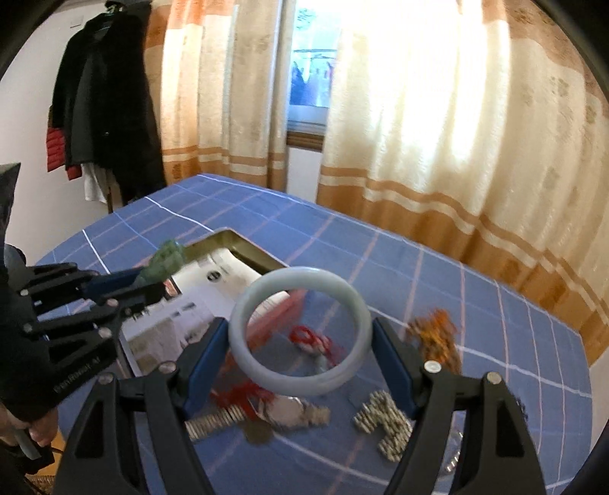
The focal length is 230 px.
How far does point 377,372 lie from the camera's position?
0.207m

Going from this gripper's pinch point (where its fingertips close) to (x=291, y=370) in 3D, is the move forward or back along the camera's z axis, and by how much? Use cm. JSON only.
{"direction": "forward", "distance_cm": 7.8}

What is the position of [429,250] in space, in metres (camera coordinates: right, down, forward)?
(0.246, -0.018, 0.384)

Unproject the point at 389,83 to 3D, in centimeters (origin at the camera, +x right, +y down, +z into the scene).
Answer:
(25.8, -49.1, 47.0)

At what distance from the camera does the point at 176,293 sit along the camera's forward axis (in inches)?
10.37

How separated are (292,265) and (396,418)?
0.236 m

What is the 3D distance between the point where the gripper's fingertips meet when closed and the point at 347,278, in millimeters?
198

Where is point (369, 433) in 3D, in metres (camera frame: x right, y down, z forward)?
(0.063, 0.152, 0.157)

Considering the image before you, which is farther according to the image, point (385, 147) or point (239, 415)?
point (385, 147)

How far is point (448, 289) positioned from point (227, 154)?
0.868 meters

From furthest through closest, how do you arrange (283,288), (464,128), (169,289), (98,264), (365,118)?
(365,118)
(464,128)
(98,264)
(169,289)
(283,288)

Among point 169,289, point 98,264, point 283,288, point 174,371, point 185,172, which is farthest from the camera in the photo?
point 185,172

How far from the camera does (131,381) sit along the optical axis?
0.060m

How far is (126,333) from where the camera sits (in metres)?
0.205

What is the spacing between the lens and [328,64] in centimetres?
103.1

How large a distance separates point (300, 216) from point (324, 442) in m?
0.370

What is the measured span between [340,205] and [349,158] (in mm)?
173

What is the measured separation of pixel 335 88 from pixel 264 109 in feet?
0.820

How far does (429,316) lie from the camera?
269 mm

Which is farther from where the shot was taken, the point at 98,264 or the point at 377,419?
the point at 98,264

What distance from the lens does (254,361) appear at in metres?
0.096

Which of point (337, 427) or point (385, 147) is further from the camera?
point (385, 147)

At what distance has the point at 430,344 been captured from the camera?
0.216 meters

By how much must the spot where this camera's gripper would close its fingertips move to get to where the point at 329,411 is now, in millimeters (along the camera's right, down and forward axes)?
(28, 97, 44)

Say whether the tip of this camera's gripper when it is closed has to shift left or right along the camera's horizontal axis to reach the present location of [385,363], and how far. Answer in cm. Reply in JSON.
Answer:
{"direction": "right", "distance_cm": 3.5}

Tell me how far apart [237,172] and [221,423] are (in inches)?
33.17

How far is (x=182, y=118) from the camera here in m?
0.848
